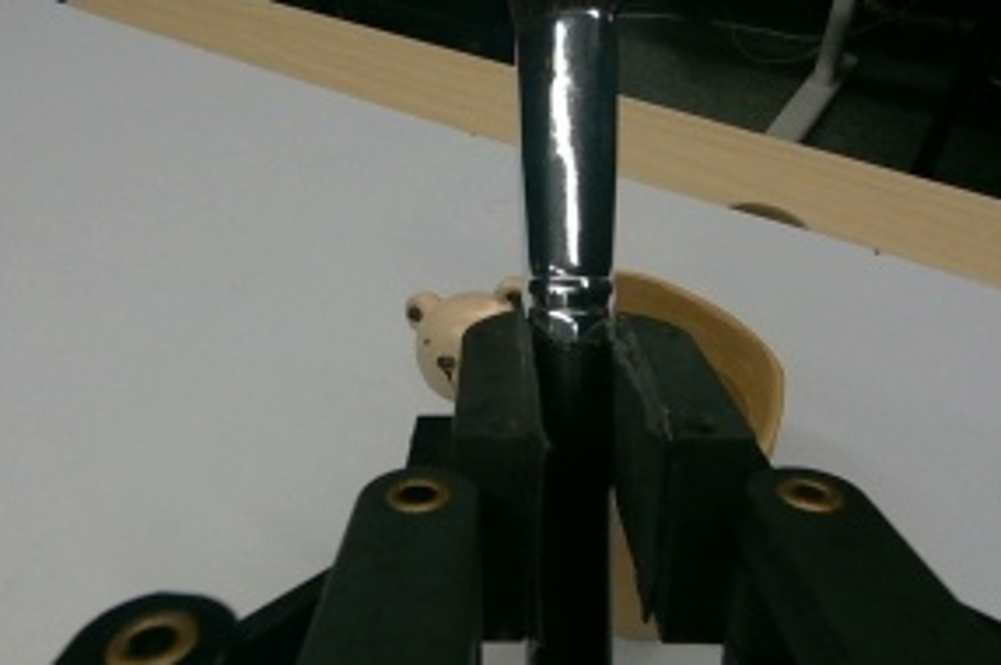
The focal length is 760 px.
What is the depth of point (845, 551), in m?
0.061
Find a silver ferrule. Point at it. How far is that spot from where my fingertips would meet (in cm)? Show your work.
Where the fingertips would meet: at (566, 375), depth ≈ 11.2 cm
Silver ferrule: at (565, 43), depth ≈ 8.6 cm
Ahead = object depth - fingertip depth = 8.6 - 11.2 = -2.6 cm
Right of the fingertips ≈ -0.2 cm
Down from the fingertips ≈ -3.9 cm
Straight-line distance = √(ahead² + right² + down²) = √((-2.6)² + (-0.2)² + (-3.9)²) = 4.7 cm
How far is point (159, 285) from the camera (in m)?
0.326
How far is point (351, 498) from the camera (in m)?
0.251
